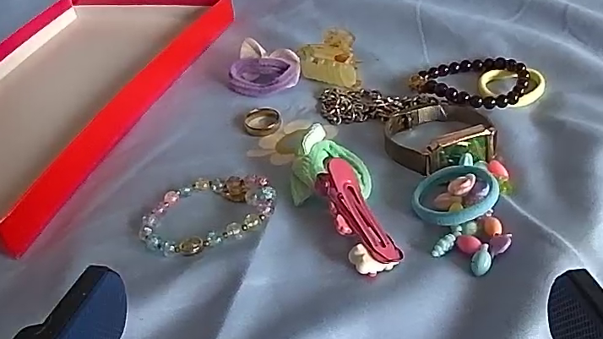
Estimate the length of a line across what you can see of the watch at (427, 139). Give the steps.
True span ≈ 5.6 cm
Endpoints: (385, 149), (493, 125)
Span in the image = √((493 − 385)² + (149 − 125)²) = 111 px
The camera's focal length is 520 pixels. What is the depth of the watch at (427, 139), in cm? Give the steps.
Distance = focal length × true span ÷ span in the image = 520 × 5.6 ÷ 111 = 26.2 cm
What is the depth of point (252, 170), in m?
0.281
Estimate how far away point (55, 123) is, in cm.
35.5
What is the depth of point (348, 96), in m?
0.331
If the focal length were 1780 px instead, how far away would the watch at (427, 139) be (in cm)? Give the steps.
Distance = focal length × true span ÷ span in the image = 1780 × 5.6 ÷ 111 = 89.8 cm
